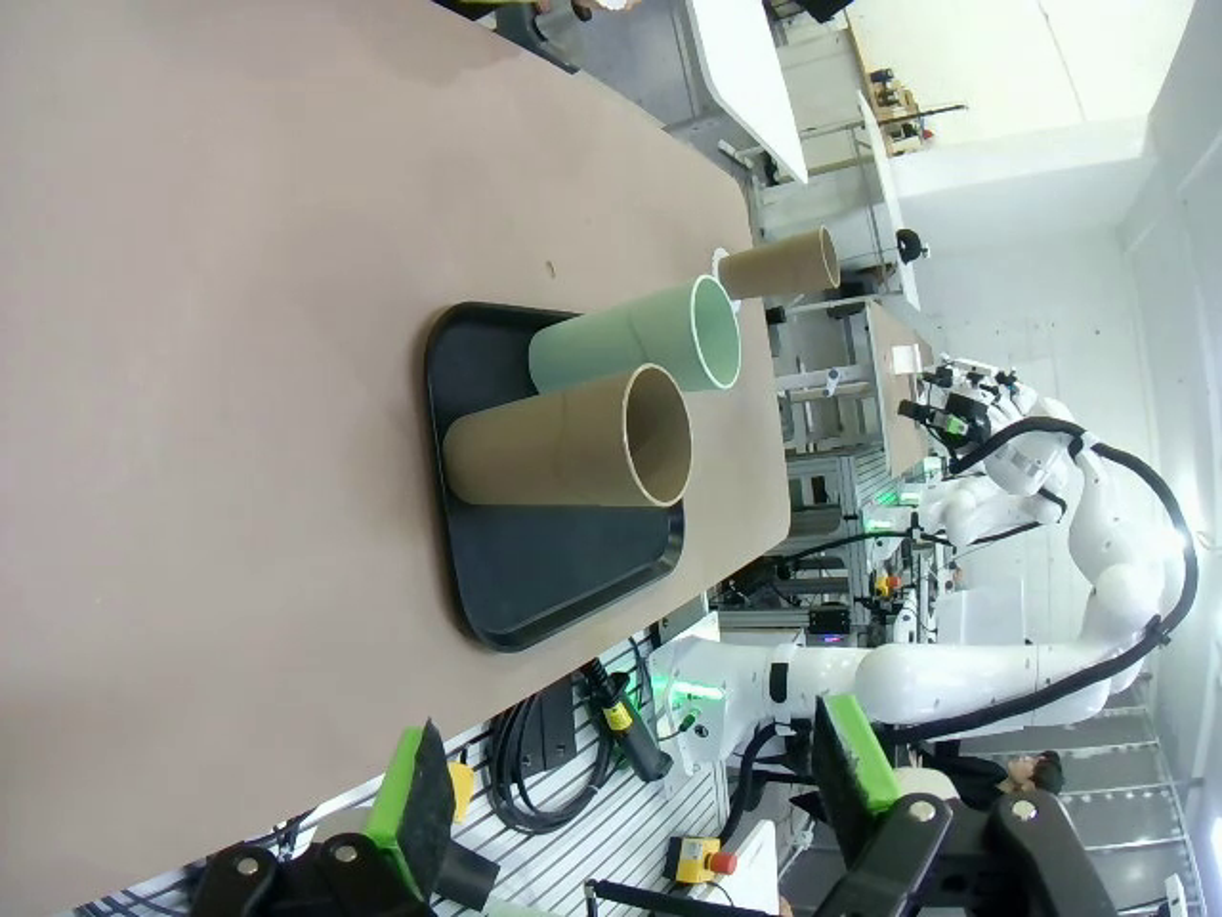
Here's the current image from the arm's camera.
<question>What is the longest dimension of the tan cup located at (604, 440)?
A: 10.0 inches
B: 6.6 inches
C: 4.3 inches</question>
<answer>B</answer>
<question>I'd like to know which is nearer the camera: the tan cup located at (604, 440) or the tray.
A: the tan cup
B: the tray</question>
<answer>A</answer>
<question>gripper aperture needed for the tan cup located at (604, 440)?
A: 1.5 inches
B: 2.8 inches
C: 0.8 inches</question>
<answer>B</answer>
